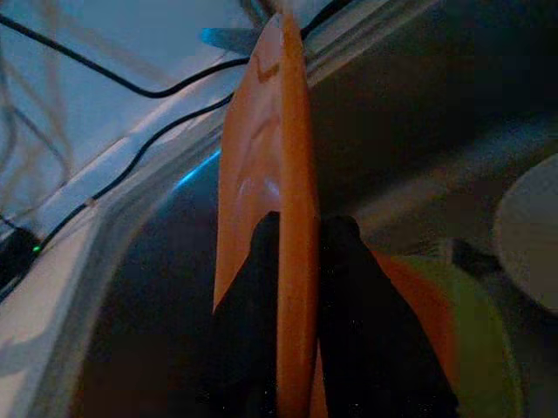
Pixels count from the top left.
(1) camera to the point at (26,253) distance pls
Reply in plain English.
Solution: Depth: 0.449 m.
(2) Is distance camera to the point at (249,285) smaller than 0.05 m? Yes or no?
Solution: no
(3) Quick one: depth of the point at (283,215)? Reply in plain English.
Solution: Roughly 0.074 m from the viewpoint.
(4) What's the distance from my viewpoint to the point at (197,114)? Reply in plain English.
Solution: 0.405 m.
